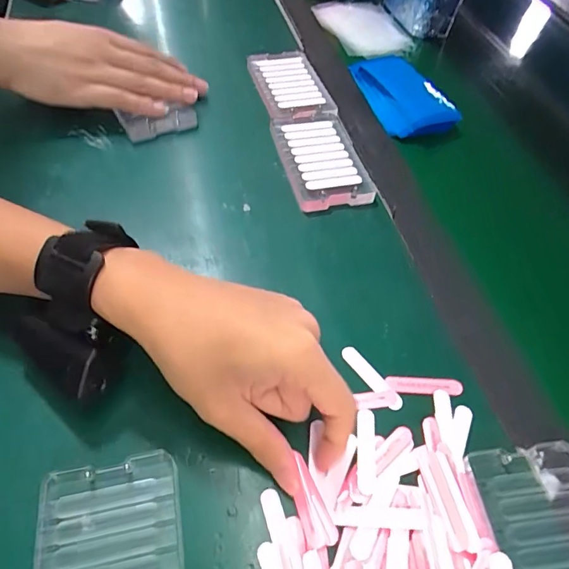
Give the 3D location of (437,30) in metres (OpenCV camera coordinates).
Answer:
(0.216, -0.358, 0.629)

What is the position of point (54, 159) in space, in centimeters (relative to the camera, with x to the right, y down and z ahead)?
(-21.1, -11.4, 40.8)

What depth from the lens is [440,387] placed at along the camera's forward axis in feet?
0.96

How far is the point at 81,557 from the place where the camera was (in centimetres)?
21.6

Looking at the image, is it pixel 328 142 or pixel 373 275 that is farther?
pixel 328 142

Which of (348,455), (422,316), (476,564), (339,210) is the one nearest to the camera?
(476,564)

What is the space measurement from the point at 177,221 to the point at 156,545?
0.24 meters

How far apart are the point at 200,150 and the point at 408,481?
13.00 inches

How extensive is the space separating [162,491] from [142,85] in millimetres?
364

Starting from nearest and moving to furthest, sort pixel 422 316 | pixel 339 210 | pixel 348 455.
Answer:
pixel 348 455 → pixel 422 316 → pixel 339 210

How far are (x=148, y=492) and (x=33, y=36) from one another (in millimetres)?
404

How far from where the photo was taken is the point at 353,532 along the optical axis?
23.8cm

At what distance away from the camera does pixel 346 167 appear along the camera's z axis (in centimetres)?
40.8

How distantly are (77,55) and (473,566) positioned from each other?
0.49m

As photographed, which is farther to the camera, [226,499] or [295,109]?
[295,109]

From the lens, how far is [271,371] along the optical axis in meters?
0.22

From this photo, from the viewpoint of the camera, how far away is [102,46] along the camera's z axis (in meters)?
0.42

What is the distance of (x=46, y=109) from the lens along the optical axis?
1.360 feet

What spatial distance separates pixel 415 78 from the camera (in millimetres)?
492

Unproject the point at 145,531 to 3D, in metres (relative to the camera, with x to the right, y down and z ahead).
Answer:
(-0.070, 0.124, 0.225)

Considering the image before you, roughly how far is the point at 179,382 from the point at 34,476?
10.3cm

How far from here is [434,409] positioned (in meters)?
0.28

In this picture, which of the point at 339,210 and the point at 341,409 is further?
the point at 339,210
